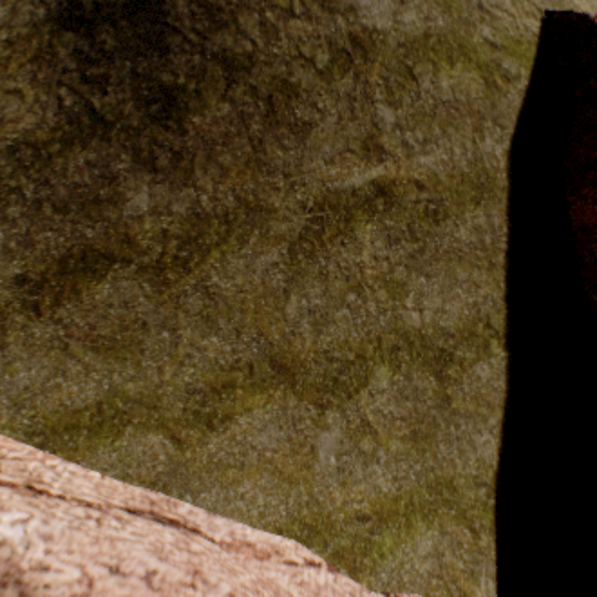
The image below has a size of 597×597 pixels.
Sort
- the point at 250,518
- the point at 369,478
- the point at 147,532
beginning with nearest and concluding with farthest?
1. the point at 147,532
2. the point at 250,518
3. the point at 369,478

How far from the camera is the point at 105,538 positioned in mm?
10387

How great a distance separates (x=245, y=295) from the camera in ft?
42.7

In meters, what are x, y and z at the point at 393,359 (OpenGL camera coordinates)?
(2.27, -1.39, -13.43)

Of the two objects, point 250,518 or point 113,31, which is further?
point 113,31

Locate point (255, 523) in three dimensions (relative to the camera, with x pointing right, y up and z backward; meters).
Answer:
(-0.77, -4.44, -11.93)

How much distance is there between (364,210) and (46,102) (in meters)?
7.94

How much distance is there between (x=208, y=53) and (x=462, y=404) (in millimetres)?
10331

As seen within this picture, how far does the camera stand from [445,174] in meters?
14.3

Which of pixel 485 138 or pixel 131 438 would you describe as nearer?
pixel 131 438

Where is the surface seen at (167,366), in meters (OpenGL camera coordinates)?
(-2.64, -1.37, -12.53)

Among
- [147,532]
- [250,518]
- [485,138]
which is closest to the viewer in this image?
[147,532]

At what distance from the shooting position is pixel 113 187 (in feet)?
43.9

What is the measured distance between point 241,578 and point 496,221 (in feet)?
32.9

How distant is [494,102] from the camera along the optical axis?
14880 mm

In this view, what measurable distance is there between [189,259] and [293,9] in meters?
6.76

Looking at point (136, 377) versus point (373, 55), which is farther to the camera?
point (373, 55)

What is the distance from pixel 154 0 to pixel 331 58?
15.1ft

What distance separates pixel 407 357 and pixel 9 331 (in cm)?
849

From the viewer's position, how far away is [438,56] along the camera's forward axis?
14479mm

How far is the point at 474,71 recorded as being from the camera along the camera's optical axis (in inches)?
582

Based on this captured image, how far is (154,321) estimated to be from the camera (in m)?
12.7

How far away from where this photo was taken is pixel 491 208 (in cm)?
1452
